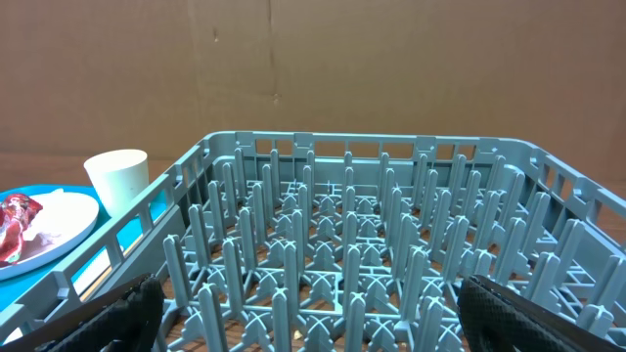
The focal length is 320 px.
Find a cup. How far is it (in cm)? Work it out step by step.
Position in the image: (115, 169)
Edge pixels: (96, 190), (146, 166)
Apparent span = √((146 - 96)² + (190 - 166)²) = 55 px
Physical span ≈ 7.2 cm
Distance from the camera = focal length · physical span / apparent span = 320 · 7.2 / 55 = 41.9 cm
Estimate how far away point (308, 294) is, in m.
0.334
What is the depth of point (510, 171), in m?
0.471
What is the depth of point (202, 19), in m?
0.548
